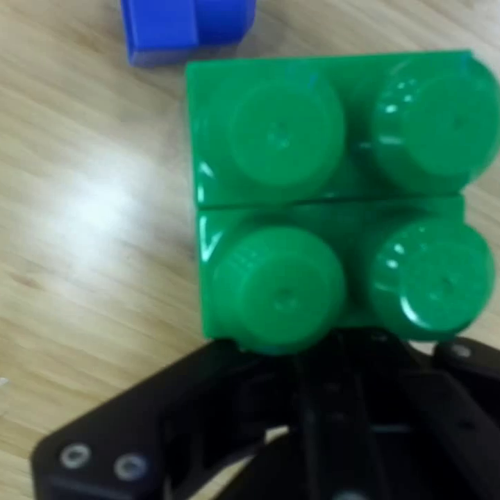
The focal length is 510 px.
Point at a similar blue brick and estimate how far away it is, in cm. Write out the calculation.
Location: (171, 26)
Endpoints: (126, 33), (245, 33)
Size in pixels = 245 − 126 = 119 px
True size ≈ 3.6 cm
Distance from the camera = focal length × true size ÷ size in pixels = 510 × 3.6 ÷ 119 = 15.4 cm
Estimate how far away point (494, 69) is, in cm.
18.7
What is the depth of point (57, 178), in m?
0.180
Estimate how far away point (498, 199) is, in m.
0.199
